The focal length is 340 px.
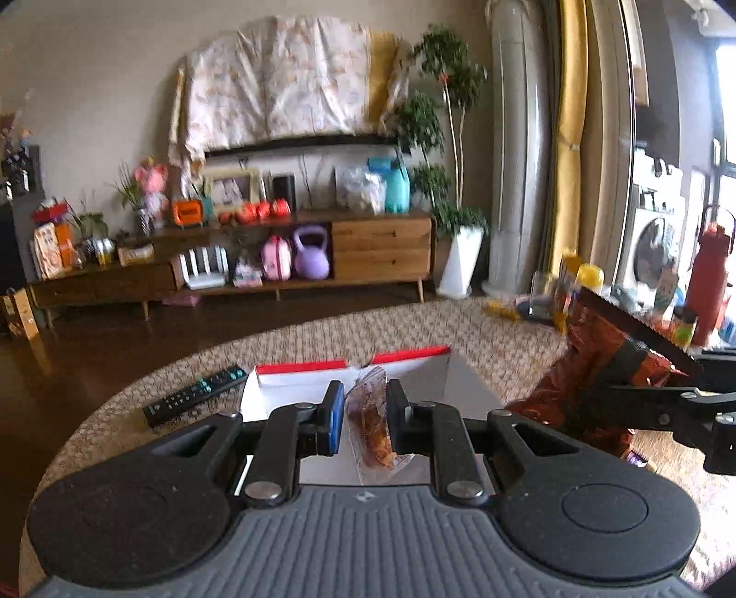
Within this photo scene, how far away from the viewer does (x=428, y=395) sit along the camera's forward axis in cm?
37.5

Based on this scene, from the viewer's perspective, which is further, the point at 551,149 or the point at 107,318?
the point at 107,318

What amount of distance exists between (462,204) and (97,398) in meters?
2.039

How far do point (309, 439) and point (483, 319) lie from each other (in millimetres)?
596

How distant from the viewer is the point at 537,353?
20.39 inches

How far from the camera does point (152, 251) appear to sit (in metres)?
1.590

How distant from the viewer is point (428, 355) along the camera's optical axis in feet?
1.152

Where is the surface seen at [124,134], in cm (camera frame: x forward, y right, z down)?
(146.5, -140.9, -100.5)

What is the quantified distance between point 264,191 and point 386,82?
88.3cm

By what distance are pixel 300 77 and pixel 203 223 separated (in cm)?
89.6

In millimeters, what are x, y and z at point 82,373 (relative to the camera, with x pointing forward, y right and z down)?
(1210, -1345, 318)

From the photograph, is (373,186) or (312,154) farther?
(312,154)

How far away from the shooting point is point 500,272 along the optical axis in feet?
5.914

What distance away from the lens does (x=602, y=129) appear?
1219 mm

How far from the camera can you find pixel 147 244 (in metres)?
1.564

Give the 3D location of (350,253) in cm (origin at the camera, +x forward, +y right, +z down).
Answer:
(165.4, -7.1, -25.4)

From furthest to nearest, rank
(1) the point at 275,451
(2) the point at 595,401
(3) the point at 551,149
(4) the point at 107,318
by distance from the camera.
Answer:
1. (4) the point at 107,318
2. (3) the point at 551,149
3. (2) the point at 595,401
4. (1) the point at 275,451

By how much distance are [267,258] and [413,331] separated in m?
1.205

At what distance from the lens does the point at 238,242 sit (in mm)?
1753

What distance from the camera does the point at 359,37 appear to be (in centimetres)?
138.7

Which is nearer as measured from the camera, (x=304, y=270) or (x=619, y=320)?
(x=619, y=320)

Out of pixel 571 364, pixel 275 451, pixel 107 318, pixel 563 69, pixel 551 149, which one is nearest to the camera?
pixel 275 451

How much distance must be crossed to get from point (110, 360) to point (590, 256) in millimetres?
2446
